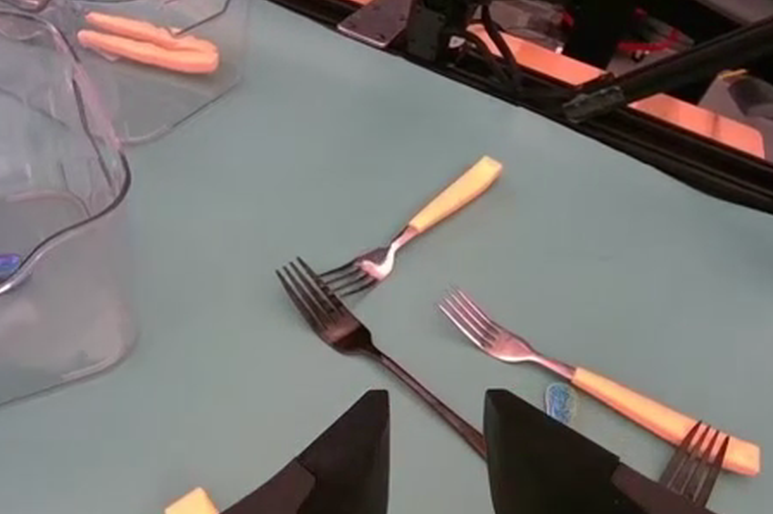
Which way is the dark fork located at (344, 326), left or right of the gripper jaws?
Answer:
Left
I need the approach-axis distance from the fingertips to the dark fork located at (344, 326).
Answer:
8.2 inches
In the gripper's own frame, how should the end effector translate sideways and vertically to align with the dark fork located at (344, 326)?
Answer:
1.3 inches left, then 2.5 inches down
